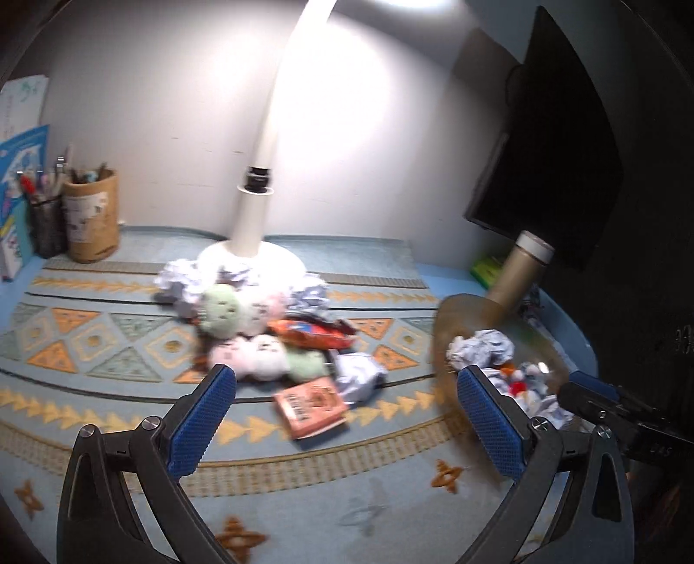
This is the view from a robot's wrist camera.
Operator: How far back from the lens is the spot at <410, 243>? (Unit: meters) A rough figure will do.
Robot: about 0.56 m
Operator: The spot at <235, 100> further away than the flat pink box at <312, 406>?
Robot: yes
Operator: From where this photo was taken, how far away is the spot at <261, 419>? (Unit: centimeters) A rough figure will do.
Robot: about 21 cm
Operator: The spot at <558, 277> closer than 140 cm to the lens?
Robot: yes
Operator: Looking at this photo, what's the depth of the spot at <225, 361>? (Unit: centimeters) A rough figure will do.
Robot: about 21 cm
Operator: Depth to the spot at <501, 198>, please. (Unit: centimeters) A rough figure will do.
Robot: about 42 cm
